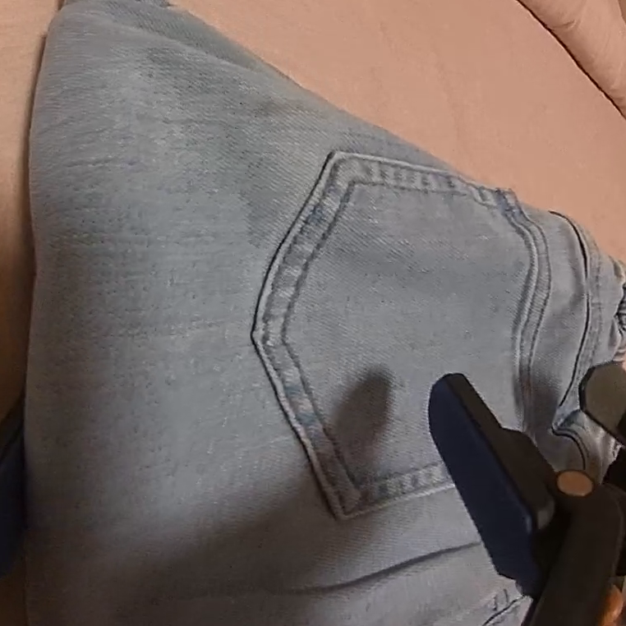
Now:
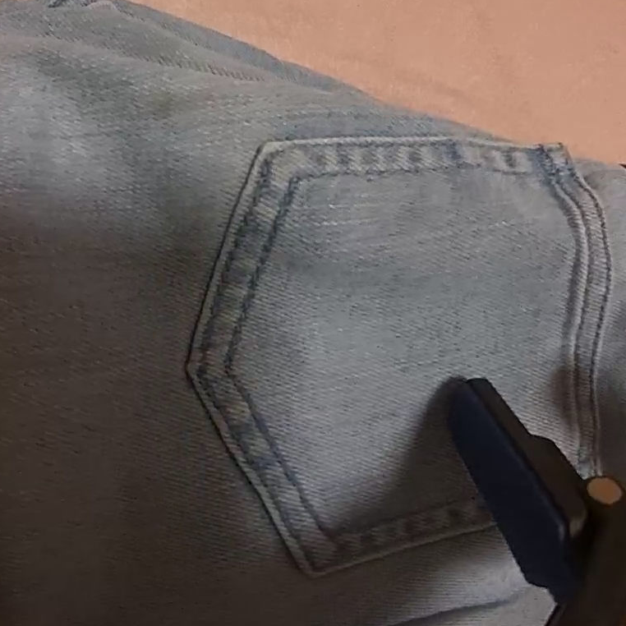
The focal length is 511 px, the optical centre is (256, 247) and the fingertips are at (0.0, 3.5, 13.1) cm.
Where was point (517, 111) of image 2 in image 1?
[465, 154]
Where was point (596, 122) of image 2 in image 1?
[525, 171]
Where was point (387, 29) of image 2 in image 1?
[372, 69]
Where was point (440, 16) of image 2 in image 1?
[413, 60]
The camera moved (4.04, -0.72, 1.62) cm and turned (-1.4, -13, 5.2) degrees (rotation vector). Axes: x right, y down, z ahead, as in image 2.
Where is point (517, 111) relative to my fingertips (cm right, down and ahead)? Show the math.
Same point in image 1: (465, 154)
Lens distortion: too large to triangulate
Depth by eye ≈ 19.6 cm
Right of the camera ≈ 11.4 cm
Down from the camera ≈ -5.9 cm
From the fingertips = (right, down, depth) − fingertips = (11.4, -5.9, 19.6) − (0.0, 3.5, 13.1) = (11.4, -9.4, 6.5) cm
If I closed now, would that point be between the fingertips? no
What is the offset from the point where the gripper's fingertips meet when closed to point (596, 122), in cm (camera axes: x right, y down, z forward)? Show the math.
Same point in image 1: (525, 171)
Lens distortion: too large to triangulate
Depth by eye ≈ 22.3 cm
Right of the camera ≈ 18.2 cm
Down from the camera ≈ -6.7 cm
From the fingertips = (right, down, depth) − fingertips = (18.2, -6.7, 22.3) − (0.0, 3.5, 13.1) = (18.2, -10.2, 9.2) cm
If I closed now, would that point be between the fingertips? no
